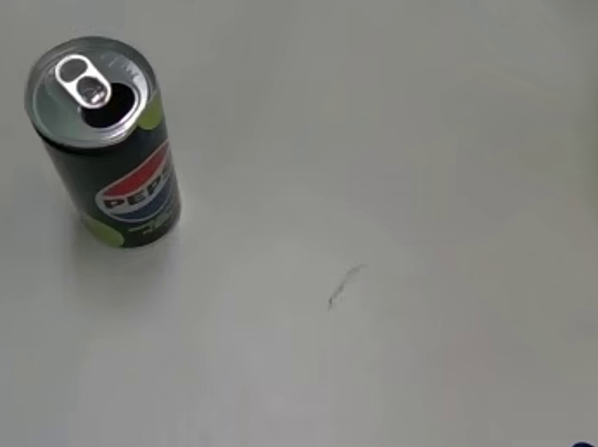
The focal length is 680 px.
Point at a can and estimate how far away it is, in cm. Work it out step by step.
Location: (102, 119)
Opposite edges: (55, 168), (163, 114)
Apparent size = sqrt((163 - 55)^2 + (168 - 114)^2) = 121 px
Actual size: about 4.9 cm
Distance from the camera = focal length * actual size / apparent size = 680 * 4.9 / 121 = 27.5 cm
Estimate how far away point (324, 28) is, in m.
0.411
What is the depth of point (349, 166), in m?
0.378
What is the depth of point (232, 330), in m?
0.336
